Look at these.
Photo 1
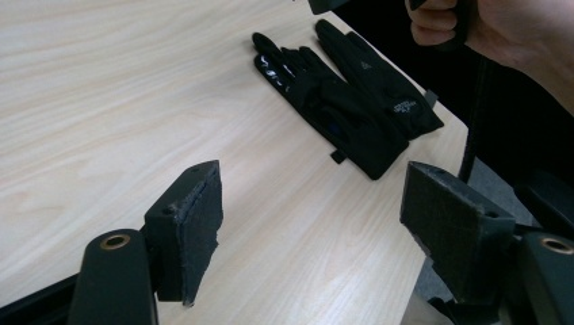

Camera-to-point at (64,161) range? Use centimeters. 20.4
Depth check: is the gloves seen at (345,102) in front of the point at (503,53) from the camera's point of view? no
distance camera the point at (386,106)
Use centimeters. 37.1
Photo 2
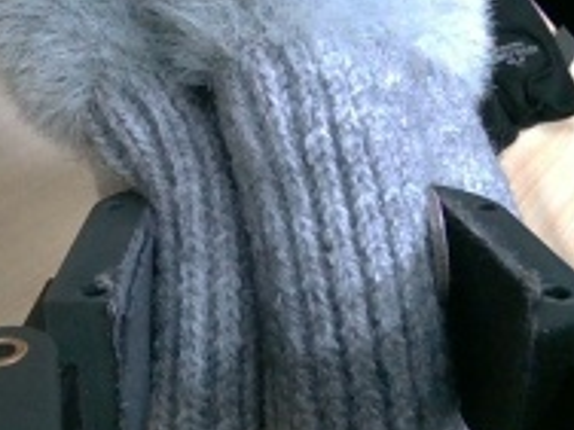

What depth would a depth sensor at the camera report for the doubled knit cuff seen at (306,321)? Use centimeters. 8.6
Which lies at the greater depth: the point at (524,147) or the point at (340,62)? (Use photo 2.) point at (524,147)
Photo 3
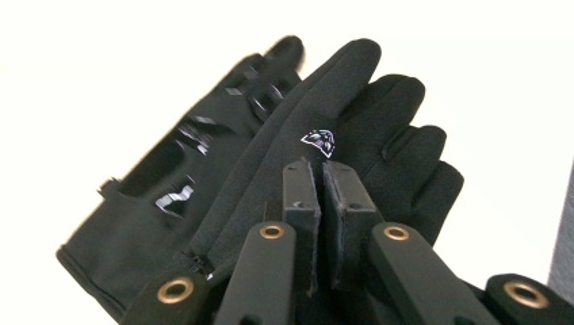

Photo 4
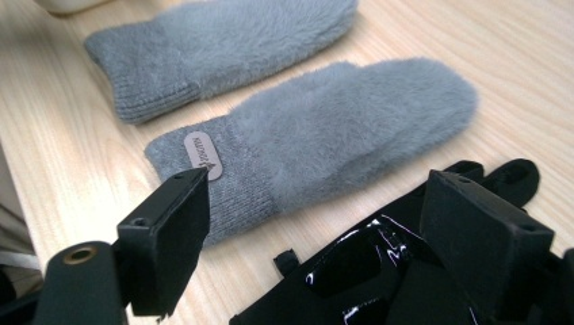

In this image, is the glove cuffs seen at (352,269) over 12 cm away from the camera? yes
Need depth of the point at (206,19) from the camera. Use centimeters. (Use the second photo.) 9.3
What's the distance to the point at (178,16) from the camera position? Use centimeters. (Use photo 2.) 9.4
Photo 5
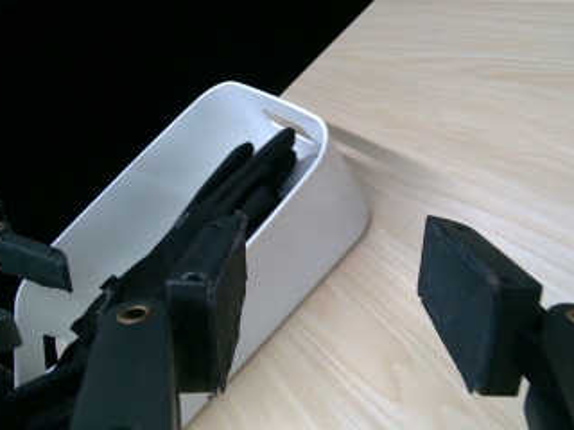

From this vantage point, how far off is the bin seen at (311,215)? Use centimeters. 25.1
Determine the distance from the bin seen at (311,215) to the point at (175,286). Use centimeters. 18.6
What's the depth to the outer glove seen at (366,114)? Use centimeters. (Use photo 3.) 13.5
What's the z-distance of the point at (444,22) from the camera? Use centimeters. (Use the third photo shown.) 24.3
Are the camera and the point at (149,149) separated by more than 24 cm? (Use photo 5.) yes
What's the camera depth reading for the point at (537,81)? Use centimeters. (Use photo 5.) 30.3
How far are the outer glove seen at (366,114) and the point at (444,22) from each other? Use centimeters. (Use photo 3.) 17.2
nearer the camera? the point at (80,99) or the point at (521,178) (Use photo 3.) point at (521,178)
